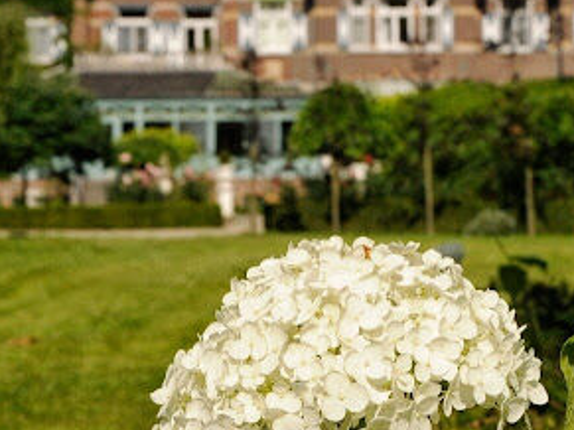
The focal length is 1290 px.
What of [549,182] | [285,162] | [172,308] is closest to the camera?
[172,308]

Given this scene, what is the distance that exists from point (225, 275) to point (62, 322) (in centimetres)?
256

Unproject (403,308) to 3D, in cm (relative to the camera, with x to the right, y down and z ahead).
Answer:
(14, 11, 159)

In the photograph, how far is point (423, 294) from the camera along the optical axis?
1.65m

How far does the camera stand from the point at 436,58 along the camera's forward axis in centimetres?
4001

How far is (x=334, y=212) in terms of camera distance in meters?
22.5

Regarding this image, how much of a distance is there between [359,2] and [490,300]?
39039 millimetres

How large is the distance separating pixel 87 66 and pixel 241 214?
1477 cm

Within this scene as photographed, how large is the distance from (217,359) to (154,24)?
42.7m

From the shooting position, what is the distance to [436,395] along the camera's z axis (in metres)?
1.59

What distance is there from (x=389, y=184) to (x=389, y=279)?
22.6 metres

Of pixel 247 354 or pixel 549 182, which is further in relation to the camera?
pixel 549 182

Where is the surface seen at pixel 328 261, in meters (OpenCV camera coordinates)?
(0.05, 0.06, 1.65)

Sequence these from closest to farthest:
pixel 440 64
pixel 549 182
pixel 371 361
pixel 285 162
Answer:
pixel 371 361
pixel 549 182
pixel 285 162
pixel 440 64

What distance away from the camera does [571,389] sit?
1570 mm

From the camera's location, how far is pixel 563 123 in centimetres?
2268

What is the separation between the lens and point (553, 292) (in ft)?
18.9

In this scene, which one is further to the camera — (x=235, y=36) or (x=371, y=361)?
(x=235, y=36)

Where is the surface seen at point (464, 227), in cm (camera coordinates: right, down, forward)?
(301, 22, 2178)

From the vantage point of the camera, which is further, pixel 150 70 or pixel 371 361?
pixel 150 70

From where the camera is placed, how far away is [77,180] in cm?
3090

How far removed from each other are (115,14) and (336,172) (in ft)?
72.6

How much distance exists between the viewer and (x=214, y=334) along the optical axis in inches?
63.9
